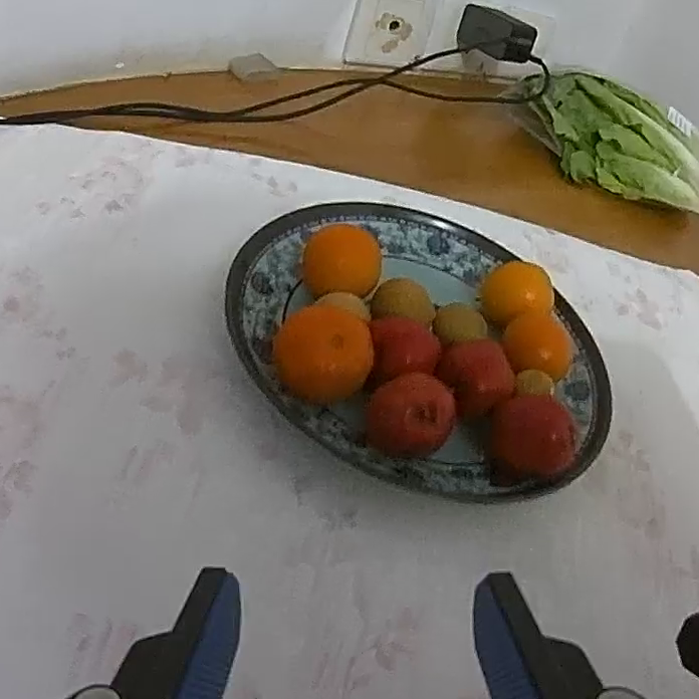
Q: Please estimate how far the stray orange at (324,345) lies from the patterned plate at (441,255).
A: ~13.2 centimetres
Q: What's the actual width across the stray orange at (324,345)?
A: ~3.5 centimetres
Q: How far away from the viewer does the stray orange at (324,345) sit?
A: ~21.2 centimetres
